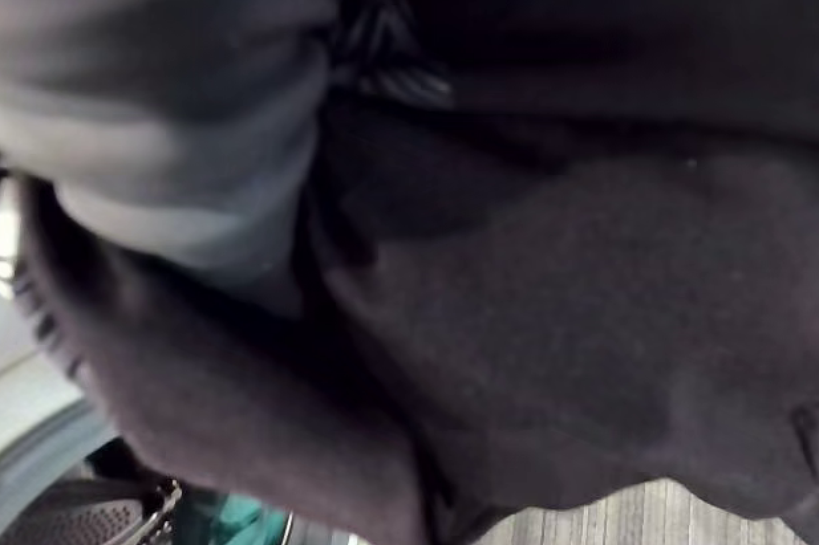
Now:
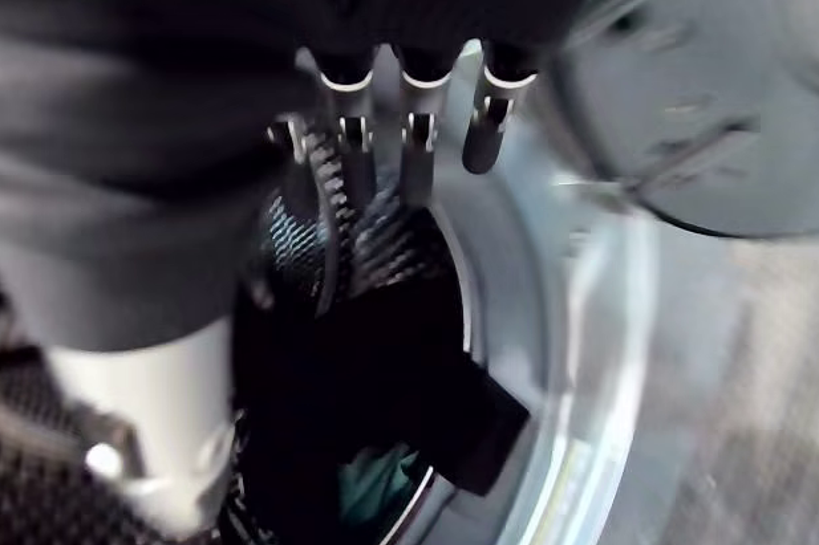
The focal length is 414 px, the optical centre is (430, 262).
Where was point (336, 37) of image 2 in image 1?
on the gripper
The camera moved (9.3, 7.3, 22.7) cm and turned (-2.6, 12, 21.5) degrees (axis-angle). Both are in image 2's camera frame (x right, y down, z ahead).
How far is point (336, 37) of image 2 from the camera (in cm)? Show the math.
Same point in image 1: it moves with the camera, so can't triangulate
Depth by eye ≈ 7.3 cm
